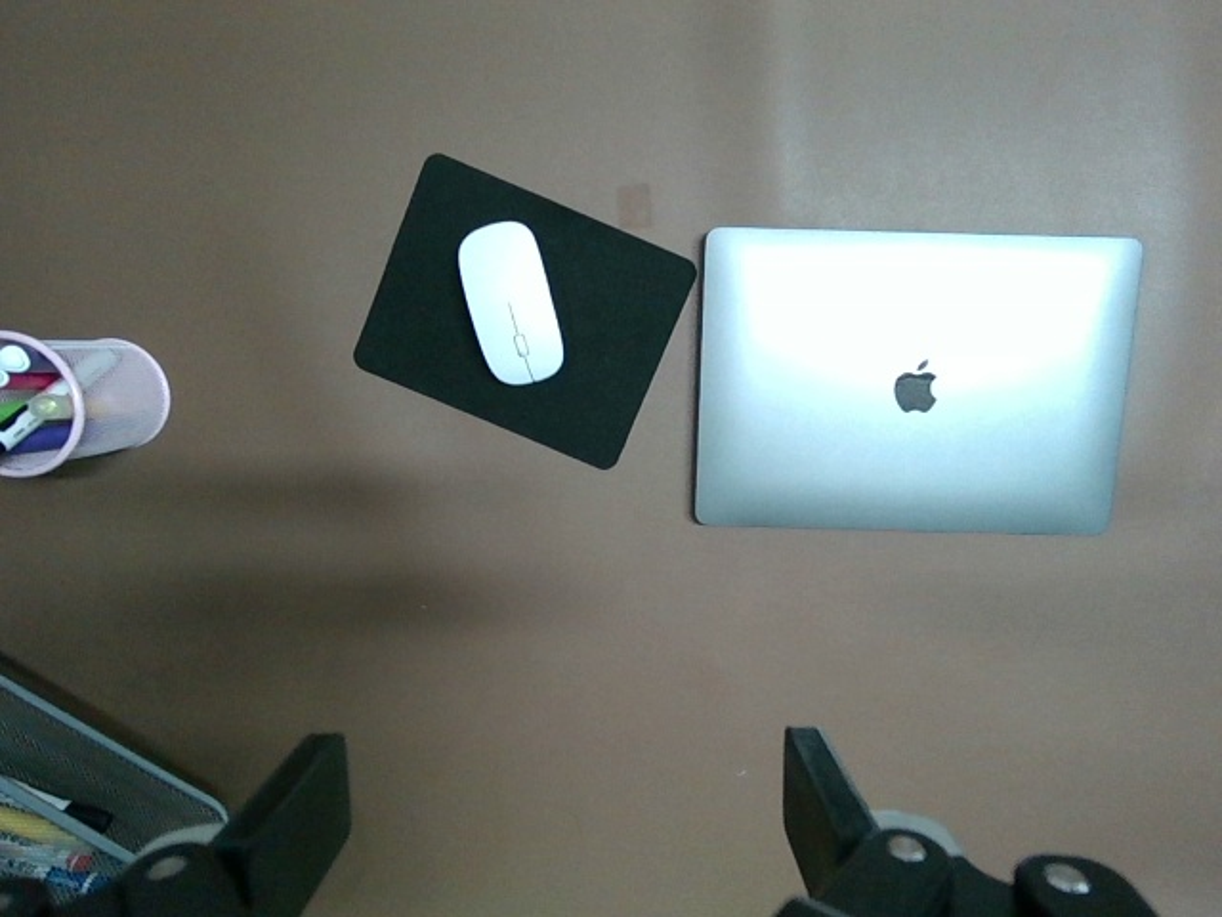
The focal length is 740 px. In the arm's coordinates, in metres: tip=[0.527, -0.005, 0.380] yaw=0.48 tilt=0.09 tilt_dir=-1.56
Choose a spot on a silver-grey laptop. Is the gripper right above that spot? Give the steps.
Silver-grey laptop: pixel (902, 381)
Going straight down, the gripper lands at: (623, 465)
Offset right in the picture ~ 0.198 m
Offset up in the picture ~ 0.058 m
Picture right, in the arm's axes = (cos(yaw), sin(yaw)) = (cos(0.48), sin(0.48)) = (0.887, 0.462)
Picture up, in the arm's axes = (-sin(yaw), cos(yaw)) = (-0.462, 0.887)
Move = offset right * picture right + offset up * picture up = 0.198 * (0.887, 0.462) + 0.058 * (-0.462, 0.887) = (0.149, 0.143) m
New position = tip + move = (0.527, -0.005) + (0.149, 0.143) = (0.676, 0.138) m
Distance to move = sqrt(0.149**2 + 0.143**2) = 0.207 m
Lined up (within 0.02 m)? 0.207 >= 0.02, so no
